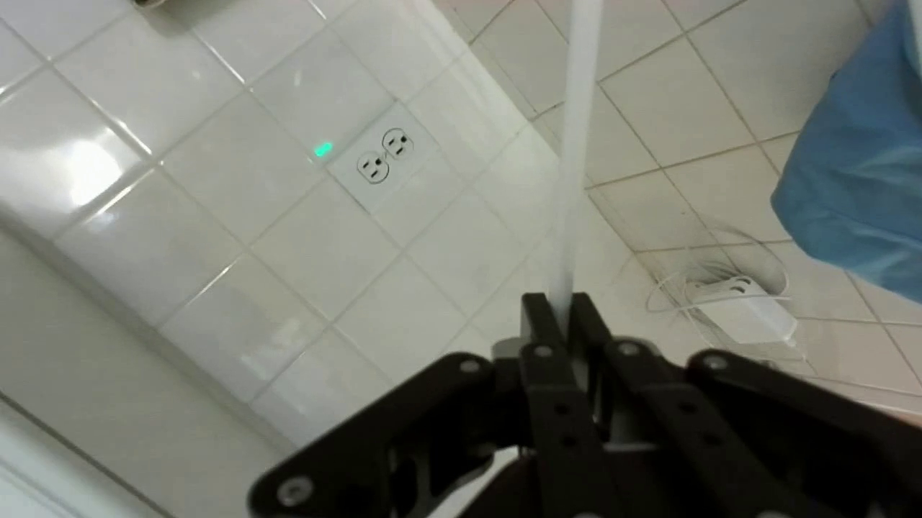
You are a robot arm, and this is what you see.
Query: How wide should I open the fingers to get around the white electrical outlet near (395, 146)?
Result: 6.7 cm
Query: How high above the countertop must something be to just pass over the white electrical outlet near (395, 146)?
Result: 20.9 cm
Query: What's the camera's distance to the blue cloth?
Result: 31.9 cm
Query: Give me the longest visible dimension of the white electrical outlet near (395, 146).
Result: 10.9 cm
